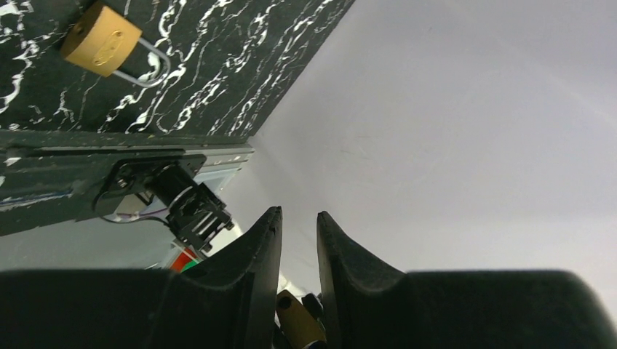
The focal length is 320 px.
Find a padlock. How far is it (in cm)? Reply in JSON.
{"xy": [103, 36], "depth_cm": 26.7}
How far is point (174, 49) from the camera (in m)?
0.359
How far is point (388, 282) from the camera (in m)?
0.066
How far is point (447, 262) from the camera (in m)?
0.662
